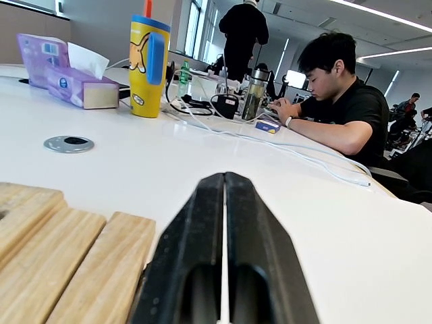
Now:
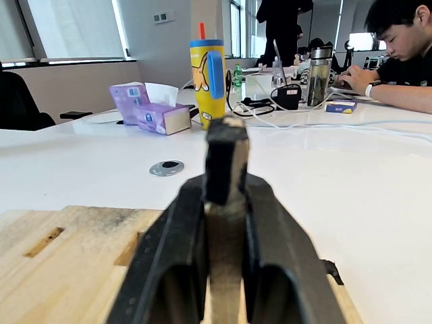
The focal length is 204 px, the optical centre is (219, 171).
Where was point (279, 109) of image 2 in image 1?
[216, 115]
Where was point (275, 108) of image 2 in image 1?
[213, 112]
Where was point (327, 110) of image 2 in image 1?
[256, 126]
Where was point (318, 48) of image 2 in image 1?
[258, 70]
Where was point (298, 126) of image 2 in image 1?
[229, 134]
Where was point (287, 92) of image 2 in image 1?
[226, 101]
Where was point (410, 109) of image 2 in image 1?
[317, 140]
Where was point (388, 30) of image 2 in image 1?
[313, 70]
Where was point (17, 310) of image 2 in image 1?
out of view
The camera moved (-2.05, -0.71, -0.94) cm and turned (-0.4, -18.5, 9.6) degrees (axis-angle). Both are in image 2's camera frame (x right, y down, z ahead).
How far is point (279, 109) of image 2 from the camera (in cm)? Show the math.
In image 1: (216, 115)
Lens distortion: small
With the camera's turn undone = (216, 115) rotated by (0.4, 18.5, -9.6) degrees = (274, 107)
Disparity in x = 274 - 279 = -5 px, too small to triangulate
Depth ≈ 72.9 cm
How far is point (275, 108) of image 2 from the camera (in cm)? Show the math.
In image 1: (213, 112)
Lens distortion: small
With the camera's turn undone = (213, 112) rotated by (0.4, 18.5, -9.6) degrees = (270, 105)
Disparity in x = 270 - 275 = -5 px, too small to triangulate
Depth ≈ 74.0 cm
